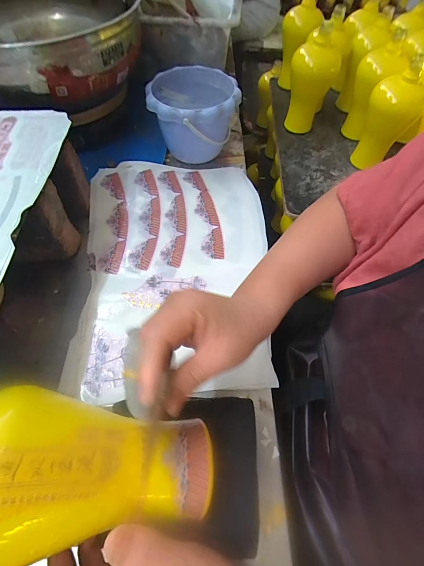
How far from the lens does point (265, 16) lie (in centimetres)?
195.7

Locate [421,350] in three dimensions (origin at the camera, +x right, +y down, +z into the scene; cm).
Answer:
(13.2, 4.2, 18.5)

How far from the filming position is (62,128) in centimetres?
38.8

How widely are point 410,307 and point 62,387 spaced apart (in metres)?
0.358

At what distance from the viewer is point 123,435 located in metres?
0.208

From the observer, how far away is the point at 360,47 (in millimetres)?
771

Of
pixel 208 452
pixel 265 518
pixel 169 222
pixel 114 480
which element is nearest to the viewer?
pixel 114 480

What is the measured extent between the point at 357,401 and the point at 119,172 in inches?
19.60

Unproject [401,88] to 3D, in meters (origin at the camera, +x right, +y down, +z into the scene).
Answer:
(0.357, -0.366, 0.553)

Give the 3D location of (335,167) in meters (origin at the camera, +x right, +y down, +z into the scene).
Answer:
(0.293, -0.275, 0.699)

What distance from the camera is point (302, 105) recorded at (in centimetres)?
78.1

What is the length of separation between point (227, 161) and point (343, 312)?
41.8 cm

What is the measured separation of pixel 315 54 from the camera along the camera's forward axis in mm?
613

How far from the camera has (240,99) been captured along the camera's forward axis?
49.7 cm

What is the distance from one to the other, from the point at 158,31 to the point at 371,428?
0.766 meters

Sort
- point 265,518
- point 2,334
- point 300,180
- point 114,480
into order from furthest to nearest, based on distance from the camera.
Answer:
point 300,180 > point 2,334 > point 265,518 > point 114,480

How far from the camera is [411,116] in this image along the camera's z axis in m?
0.571

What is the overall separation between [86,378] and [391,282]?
0.330m

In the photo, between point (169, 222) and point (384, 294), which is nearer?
point (384, 294)

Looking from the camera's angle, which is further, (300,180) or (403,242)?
(300,180)

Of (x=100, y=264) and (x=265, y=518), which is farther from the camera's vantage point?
(x=100, y=264)

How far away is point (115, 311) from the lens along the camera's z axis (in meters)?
0.389

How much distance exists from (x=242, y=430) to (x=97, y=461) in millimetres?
181
